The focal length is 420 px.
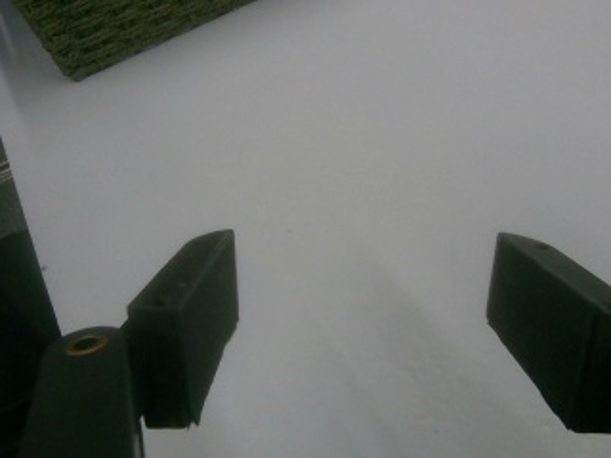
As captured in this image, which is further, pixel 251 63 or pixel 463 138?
pixel 251 63

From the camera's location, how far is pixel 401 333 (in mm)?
195

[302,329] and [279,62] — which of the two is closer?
[302,329]

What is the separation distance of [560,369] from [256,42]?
13.41 inches

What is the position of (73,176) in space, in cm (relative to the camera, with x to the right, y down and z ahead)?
(-15.6, -3.5, 28.7)

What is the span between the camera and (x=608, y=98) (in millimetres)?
261

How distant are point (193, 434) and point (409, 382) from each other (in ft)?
0.320

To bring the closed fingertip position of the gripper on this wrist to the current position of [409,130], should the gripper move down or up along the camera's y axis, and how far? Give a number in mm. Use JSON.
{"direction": "up", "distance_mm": 71}

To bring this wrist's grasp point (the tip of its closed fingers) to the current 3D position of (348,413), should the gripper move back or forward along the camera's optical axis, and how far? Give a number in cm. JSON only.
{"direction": "forward", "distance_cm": 6.7}

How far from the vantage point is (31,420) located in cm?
5.3

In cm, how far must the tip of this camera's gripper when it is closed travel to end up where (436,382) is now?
10.2

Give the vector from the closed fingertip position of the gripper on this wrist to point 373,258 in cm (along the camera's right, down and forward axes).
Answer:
(2.2, 0.9, 10.8)

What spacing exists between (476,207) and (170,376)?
201 mm

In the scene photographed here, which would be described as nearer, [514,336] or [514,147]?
[514,336]

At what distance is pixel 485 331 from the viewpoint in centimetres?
19.0

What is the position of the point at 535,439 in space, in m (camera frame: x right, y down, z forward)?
(0.093, 0.085, 0.162)

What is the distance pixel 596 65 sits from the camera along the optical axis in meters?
0.281

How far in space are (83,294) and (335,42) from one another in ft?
0.848

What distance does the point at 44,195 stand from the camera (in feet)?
0.921

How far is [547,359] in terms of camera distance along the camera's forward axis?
0.253 ft

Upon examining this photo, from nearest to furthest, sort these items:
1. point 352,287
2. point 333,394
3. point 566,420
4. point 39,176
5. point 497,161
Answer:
point 566,420 → point 333,394 → point 352,287 → point 497,161 → point 39,176

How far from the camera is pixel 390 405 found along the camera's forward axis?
17.8 cm

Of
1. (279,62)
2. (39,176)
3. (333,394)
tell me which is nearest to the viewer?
(333,394)

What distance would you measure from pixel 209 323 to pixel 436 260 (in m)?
0.158

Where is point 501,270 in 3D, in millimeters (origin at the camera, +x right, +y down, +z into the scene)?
(45, 9, 93)

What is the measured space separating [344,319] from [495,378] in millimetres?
72

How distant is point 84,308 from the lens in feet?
0.748
